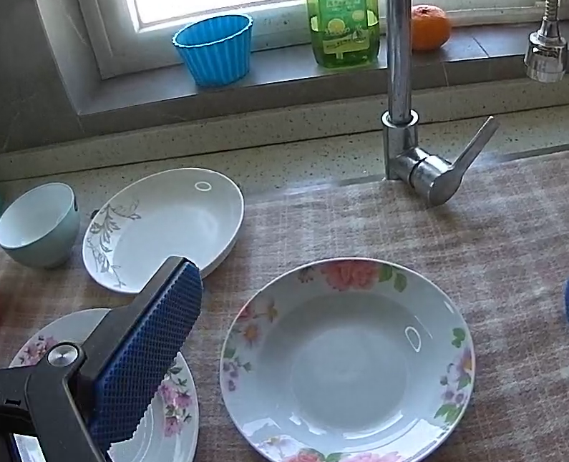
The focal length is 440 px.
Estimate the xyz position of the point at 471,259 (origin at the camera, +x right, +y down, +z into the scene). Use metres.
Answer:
(0.164, 0.030, 0.371)

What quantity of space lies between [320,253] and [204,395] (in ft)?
0.555

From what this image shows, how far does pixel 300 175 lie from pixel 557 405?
15.36 inches

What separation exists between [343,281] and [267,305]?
0.209 feet

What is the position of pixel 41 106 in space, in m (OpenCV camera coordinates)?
(-0.378, -0.162, 0.581)

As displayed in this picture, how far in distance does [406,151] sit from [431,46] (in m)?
0.209

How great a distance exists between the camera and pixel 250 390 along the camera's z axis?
31.1cm

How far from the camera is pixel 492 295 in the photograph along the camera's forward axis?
34.1 cm

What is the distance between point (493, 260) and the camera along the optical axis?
0.364 m

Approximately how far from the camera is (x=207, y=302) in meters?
0.397

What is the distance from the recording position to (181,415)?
30.1 centimetres

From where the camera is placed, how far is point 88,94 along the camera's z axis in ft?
2.043

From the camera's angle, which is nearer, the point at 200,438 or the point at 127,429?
the point at 127,429

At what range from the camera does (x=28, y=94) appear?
56.7 centimetres

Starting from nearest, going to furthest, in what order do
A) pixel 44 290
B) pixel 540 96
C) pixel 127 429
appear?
pixel 127 429 → pixel 44 290 → pixel 540 96

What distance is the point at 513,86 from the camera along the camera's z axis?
52.1 centimetres

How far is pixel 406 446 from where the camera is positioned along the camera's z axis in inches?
10.13

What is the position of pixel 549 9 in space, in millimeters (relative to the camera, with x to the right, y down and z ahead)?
(273, -226, 357)

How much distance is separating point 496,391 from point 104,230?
0.412 meters

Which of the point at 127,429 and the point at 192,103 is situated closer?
the point at 127,429

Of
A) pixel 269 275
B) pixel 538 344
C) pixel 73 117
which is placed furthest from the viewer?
pixel 73 117

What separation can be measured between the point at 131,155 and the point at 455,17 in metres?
0.532

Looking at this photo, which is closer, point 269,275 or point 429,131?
point 269,275
